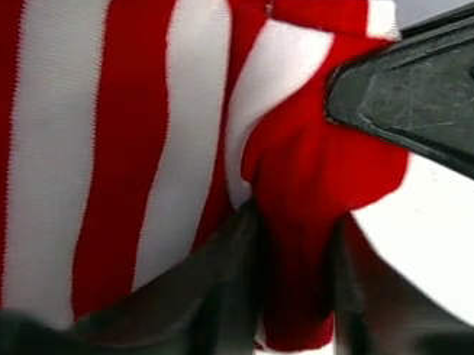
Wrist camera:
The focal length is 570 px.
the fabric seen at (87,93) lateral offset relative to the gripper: 0.041 m to the left
